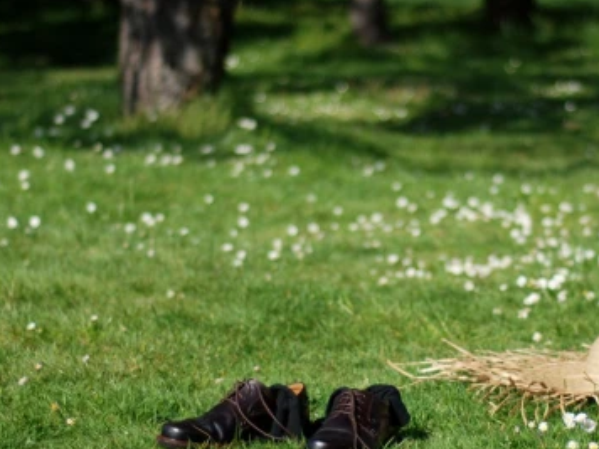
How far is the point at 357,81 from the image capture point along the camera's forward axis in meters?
16.9

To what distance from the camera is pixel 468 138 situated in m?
12.9

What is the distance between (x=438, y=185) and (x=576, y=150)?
8.15 feet

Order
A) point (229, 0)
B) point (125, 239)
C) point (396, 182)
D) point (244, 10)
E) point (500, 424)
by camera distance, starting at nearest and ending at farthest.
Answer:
point (500, 424)
point (125, 239)
point (396, 182)
point (229, 0)
point (244, 10)

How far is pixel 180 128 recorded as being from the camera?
11614 millimetres

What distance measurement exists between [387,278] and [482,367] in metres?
2.13

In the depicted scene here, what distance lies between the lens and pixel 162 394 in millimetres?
5288

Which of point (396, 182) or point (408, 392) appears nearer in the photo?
point (408, 392)

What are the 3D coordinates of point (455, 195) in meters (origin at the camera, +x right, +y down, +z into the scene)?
(1.27, -0.23, 10.03)

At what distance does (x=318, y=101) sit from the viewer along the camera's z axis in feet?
49.5

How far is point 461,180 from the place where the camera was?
34.9 ft

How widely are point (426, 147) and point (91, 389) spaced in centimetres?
755

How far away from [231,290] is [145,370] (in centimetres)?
151

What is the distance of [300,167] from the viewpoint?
10699 millimetres

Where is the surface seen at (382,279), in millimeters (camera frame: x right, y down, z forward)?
(491, 327, 7278)

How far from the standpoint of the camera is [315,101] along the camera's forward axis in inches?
594

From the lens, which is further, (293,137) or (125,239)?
(293,137)

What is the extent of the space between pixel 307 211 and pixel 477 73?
8.94 m

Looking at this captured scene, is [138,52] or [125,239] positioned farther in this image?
[138,52]

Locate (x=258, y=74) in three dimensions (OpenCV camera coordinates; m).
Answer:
(-0.58, -2.12, 17.66)

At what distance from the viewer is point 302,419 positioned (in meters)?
4.74

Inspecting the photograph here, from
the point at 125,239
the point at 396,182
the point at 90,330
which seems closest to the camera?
the point at 90,330

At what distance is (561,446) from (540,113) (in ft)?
33.7
